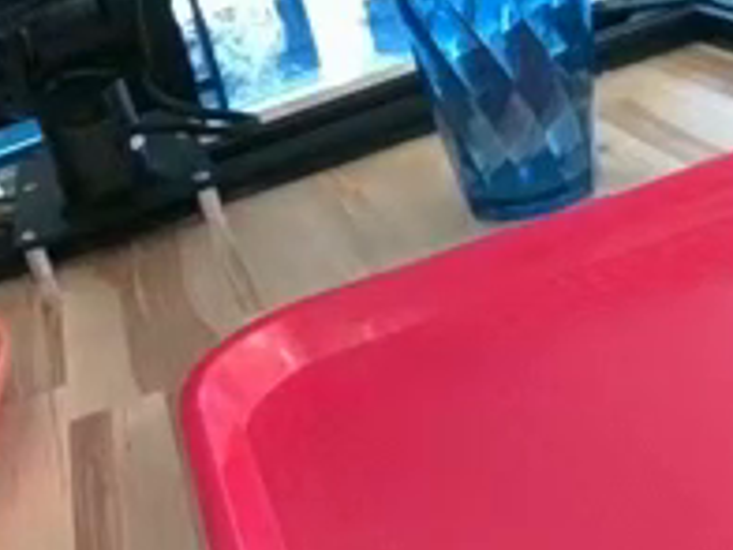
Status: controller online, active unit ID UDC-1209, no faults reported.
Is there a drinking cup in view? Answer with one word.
Yes

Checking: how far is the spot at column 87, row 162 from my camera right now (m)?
approx. 0.717 meters

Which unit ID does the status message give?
The active unit ID is UDC-1209.

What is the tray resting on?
A wooden surface.

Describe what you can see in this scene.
A red tray with a raised rim and rounded corner fills much of the view, resting on a wooden surface with a striped, pieced grain. A blue see-through tumbler stands near it. Some dark equipment and a bright bluish area are at the back.

